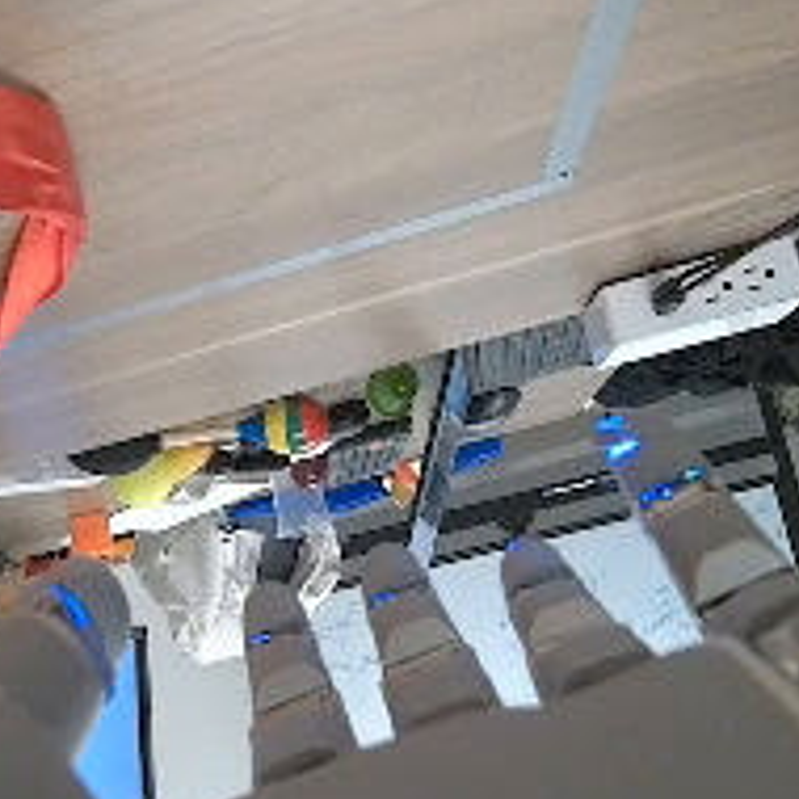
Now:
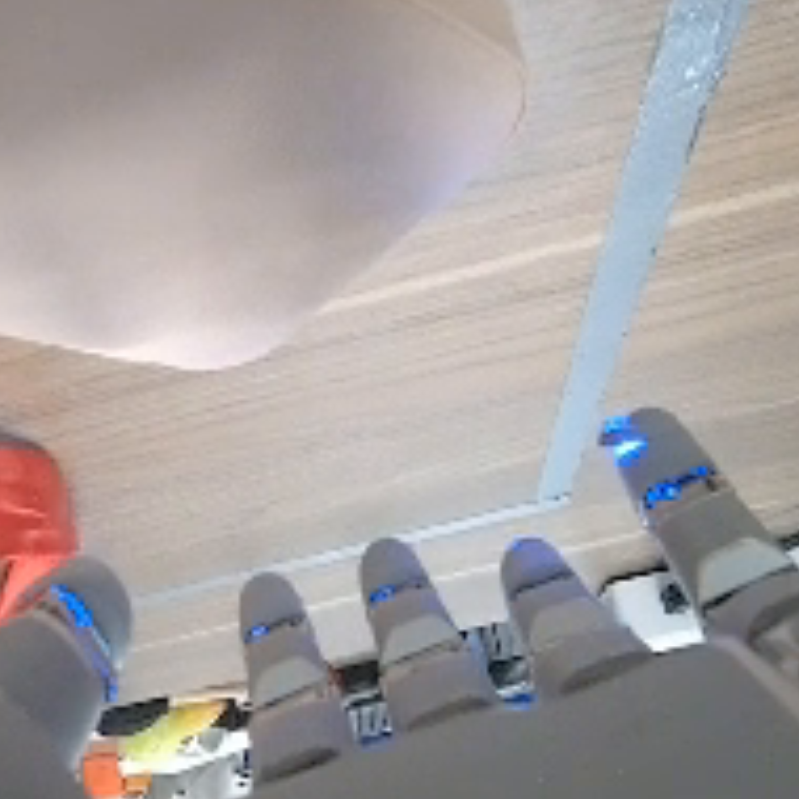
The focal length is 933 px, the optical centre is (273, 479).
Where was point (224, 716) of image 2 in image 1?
[212, 460]
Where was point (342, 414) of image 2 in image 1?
[359, 56]
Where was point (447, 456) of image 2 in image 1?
[459, 117]
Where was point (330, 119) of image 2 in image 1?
out of view
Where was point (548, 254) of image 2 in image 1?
out of view
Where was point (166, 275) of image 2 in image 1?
out of view
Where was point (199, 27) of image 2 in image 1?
out of view
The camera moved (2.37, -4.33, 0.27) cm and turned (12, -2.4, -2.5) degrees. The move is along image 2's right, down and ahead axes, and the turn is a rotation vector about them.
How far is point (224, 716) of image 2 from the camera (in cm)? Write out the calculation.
In image 1: (212, 460)
Lens distortion: small, but non-square pixels can throw off triangulation
Estimated depth ~ 101.4 cm
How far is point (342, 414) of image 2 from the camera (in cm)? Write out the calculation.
In image 1: (359, 56)
Lens distortion: small, but non-square pixels can throw off triangulation
Estimated depth ~ 35.7 cm
